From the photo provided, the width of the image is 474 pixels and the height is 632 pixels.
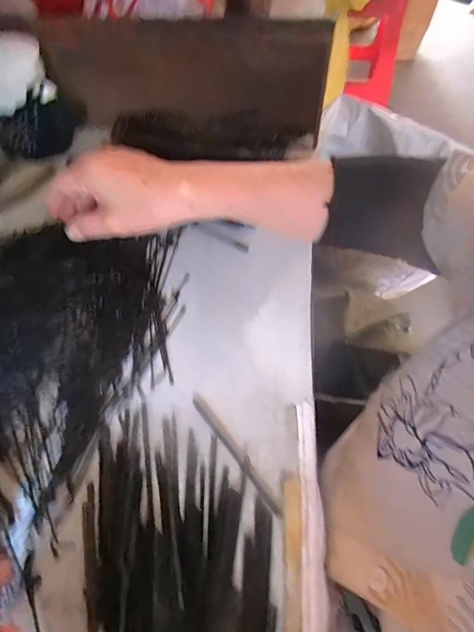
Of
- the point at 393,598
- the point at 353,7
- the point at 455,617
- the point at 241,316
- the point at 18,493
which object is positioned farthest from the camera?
the point at 353,7

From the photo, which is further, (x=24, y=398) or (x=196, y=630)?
(x=24, y=398)

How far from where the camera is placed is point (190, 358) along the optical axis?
0.294 meters

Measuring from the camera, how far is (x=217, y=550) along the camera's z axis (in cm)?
22.5

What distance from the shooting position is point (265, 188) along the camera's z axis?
0.956ft

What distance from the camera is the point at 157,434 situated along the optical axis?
0.263 meters

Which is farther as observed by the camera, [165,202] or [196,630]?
[165,202]

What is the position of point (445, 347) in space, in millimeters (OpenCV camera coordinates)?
(133, 20, 221)

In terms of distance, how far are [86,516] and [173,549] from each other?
63mm

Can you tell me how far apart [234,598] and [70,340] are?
0.225 meters

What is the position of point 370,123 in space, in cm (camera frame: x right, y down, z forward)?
(23.9, -34.4, 62.3)

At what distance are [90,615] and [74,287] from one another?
242mm

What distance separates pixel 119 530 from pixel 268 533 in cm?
9.7

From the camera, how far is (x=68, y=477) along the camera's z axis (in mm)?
248

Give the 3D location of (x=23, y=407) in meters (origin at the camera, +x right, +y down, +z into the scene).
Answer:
(-0.168, 0.072, 0.273)

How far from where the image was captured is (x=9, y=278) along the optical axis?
1.074 ft

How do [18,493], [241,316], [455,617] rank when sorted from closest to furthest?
[455,617]
[18,493]
[241,316]

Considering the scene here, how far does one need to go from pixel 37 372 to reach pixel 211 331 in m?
0.147

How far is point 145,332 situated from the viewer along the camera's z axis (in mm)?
305

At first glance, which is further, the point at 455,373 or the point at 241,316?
the point at 241,316

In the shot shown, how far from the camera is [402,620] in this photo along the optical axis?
203 mm

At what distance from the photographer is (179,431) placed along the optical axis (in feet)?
0.867

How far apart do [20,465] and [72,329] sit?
111 mm
